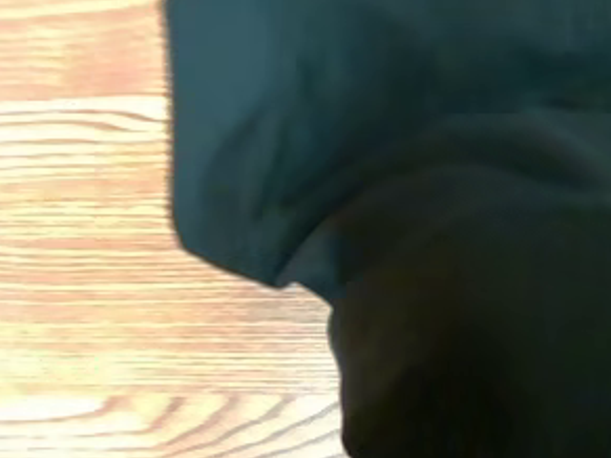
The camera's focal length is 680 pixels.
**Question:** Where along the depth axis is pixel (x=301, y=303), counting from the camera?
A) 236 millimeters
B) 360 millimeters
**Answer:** B

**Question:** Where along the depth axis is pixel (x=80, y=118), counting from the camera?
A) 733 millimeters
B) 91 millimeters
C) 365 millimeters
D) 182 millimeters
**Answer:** C

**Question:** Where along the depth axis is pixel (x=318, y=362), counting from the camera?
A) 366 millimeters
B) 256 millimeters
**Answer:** A

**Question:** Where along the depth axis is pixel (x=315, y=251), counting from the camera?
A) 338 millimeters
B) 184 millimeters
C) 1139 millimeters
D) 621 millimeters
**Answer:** A

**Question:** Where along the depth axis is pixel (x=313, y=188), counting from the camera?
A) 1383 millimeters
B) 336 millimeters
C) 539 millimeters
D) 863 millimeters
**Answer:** B

